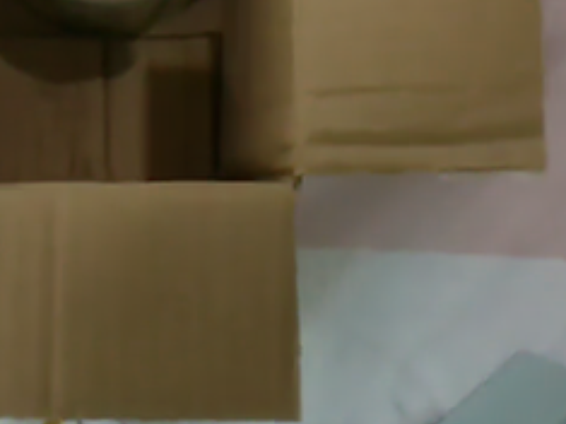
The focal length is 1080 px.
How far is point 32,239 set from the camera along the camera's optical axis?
0.255 m

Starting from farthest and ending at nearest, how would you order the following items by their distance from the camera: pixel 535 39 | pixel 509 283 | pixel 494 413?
pixel 509 283 → pixel 494 413 → pixel 535 39

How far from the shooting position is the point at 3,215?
0.254 metres

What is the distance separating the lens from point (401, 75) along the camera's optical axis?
259mm

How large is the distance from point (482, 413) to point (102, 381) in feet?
0.607

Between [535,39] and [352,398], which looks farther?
[352,398]

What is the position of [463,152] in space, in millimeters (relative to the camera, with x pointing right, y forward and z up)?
(40, 256, 14)

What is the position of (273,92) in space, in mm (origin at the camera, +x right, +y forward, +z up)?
(-3, 291, 32)

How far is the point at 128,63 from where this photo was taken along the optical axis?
39.2 cm

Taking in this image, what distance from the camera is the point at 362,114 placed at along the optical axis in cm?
26.1

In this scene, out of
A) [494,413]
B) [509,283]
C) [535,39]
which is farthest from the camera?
[509,283]

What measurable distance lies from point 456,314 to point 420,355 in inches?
0.80

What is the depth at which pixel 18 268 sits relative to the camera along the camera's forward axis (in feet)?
0.835

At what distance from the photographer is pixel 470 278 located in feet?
1.385

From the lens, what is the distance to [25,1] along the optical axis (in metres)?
0.374

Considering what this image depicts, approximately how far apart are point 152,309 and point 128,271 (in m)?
0.011

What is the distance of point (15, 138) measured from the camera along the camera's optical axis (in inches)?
15.19

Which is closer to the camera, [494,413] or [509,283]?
[494,413]

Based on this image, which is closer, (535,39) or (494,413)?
(535,39)

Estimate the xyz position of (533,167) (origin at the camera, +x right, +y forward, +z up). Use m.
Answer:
(0.055, 0.254, 0.010)

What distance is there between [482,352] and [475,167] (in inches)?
7.11

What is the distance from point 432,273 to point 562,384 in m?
0.063

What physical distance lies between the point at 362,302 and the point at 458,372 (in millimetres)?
44
